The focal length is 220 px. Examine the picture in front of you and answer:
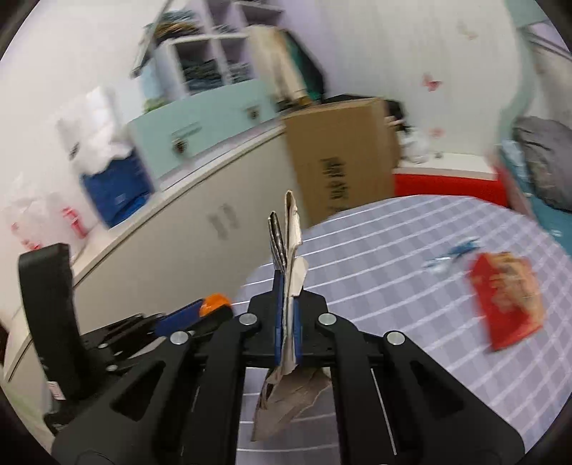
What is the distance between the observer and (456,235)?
0.264 m

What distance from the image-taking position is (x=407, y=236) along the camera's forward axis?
0.301m

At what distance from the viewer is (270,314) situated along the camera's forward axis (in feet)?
0.272

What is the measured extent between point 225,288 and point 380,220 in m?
0.708

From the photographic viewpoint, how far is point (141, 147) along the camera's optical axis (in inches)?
23.94

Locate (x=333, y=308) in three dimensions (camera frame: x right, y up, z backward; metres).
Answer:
(0.055, -0.104, -0.244)

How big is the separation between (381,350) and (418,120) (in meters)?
1.585

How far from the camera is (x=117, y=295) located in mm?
492

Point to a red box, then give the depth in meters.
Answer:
[446, 184], 0.993 meters

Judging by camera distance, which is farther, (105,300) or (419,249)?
(105,300)

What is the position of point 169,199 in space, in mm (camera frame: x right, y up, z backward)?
(-377, 68, -634)

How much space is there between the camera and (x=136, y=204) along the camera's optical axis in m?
0.663

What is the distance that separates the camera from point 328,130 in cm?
88.6

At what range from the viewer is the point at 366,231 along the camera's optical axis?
0.340 meters

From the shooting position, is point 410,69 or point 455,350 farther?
point 410,69

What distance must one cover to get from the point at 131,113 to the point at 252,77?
67.5 centimetres

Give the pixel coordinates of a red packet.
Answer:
(507, 304)

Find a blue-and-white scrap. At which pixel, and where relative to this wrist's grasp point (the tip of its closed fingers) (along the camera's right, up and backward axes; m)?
(454,254), offset (0.233, -0.010, -0.111)

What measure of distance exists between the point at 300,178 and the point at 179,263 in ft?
2.389

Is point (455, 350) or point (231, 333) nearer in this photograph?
point (231, 333)
